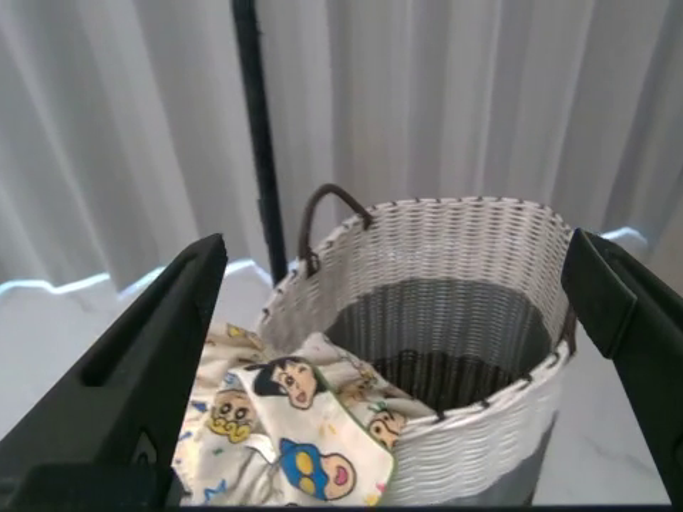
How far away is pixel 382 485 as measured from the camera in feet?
0.975

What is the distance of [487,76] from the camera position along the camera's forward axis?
107.9 centimetres

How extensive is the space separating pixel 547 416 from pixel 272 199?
39.4 cm

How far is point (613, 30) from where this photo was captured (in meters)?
1.056

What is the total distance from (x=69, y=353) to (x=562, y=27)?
54.00 inches

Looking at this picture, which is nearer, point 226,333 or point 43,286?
point 226,333

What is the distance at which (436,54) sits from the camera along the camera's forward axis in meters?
1.050

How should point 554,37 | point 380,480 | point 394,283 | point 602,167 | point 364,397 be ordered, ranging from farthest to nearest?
point 602,167, point 554,37, point 394,283, point 364,397, point 380,480

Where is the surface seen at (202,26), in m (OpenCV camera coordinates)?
(-0.294, -0.490, 0.983)

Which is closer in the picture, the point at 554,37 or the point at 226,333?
the point at 226,333

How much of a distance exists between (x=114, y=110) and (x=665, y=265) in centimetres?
140.5

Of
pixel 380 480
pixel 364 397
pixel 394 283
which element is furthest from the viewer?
pixel 394 283

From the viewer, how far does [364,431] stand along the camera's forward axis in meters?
0.312

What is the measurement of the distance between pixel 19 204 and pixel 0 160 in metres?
0.113

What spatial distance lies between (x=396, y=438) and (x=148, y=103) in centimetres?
99.0

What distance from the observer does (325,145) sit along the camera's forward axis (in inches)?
44.17

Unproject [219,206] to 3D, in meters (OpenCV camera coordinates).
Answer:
(-0.320, -0.130, 1.229)

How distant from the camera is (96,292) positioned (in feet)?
4.123

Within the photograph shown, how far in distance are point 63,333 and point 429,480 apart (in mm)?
1046

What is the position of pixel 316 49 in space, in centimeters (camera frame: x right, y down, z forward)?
(-5.3, -45.3, 100.1)

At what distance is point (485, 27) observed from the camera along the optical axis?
3.343 feet

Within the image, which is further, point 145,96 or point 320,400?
point 145,96

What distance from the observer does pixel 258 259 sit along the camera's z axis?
1309 millimetres
